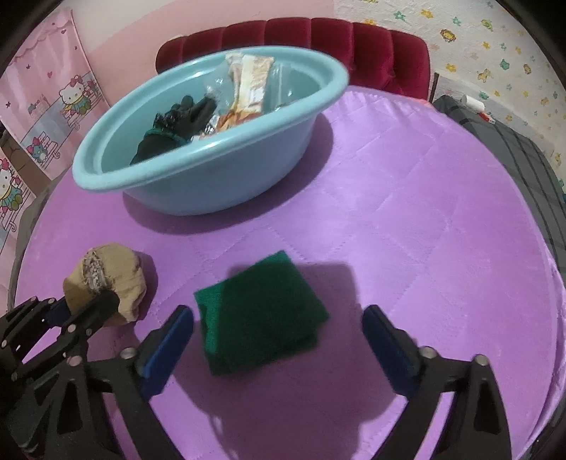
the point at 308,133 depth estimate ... 16.4 cm
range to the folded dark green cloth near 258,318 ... 13.1 cm
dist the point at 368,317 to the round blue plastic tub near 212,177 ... 11.7 cm
